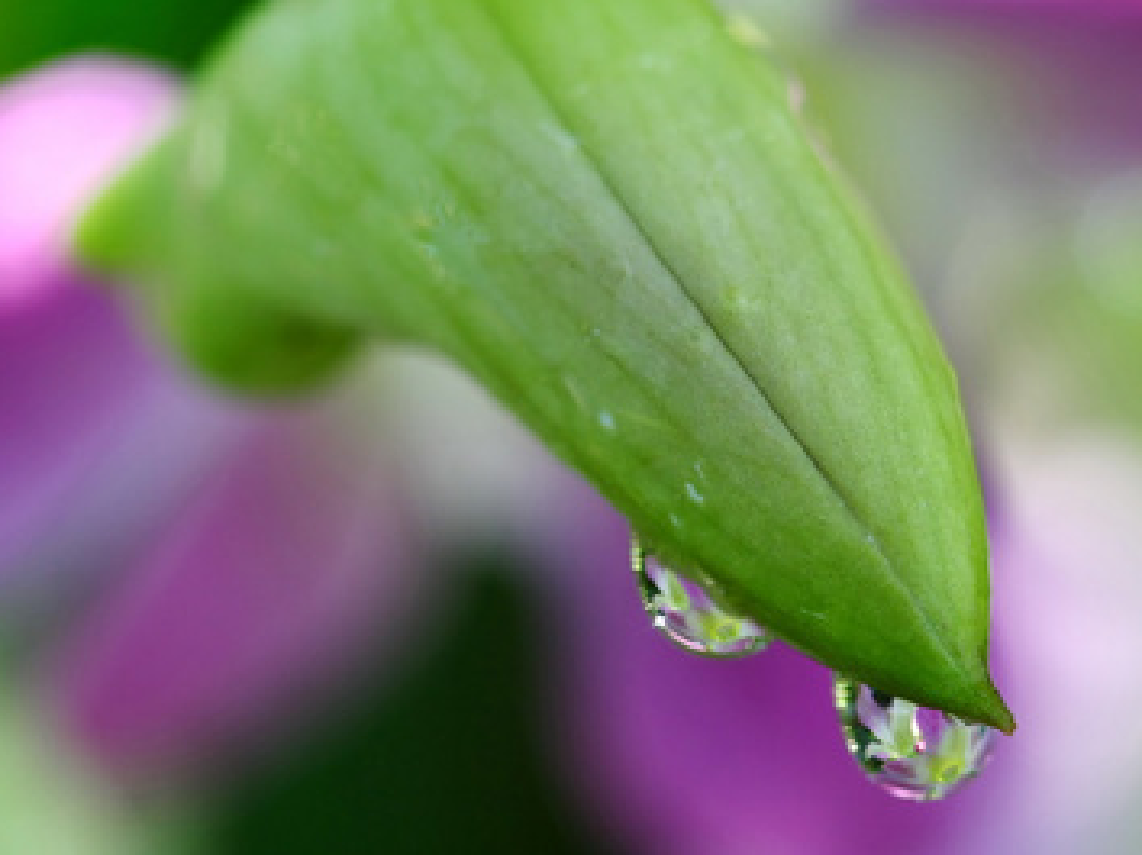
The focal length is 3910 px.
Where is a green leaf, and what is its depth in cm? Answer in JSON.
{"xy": [588, 269], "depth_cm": 10.0}
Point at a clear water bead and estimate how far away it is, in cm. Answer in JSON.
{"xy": [908, 743], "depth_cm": 10.6}
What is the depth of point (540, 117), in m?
0.10
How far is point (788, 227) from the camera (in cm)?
10.0
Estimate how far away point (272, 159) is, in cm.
10.9
